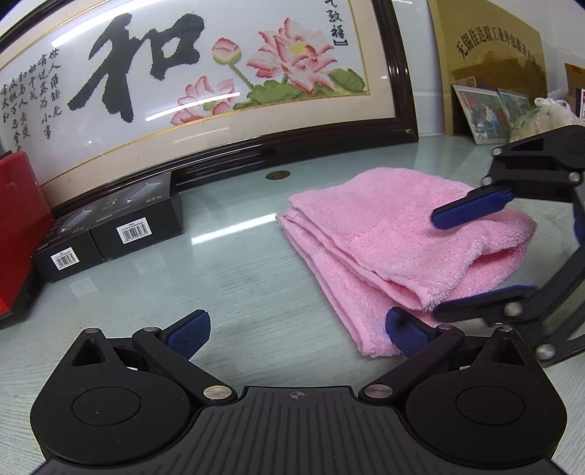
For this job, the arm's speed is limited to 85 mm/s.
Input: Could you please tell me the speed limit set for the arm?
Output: 85 mm/s
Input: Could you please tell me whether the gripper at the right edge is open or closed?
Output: Open, around the cloth
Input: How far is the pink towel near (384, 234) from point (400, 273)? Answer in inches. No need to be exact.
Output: 2
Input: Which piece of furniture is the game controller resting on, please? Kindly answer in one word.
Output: Table
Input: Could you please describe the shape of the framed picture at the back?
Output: Rectangular
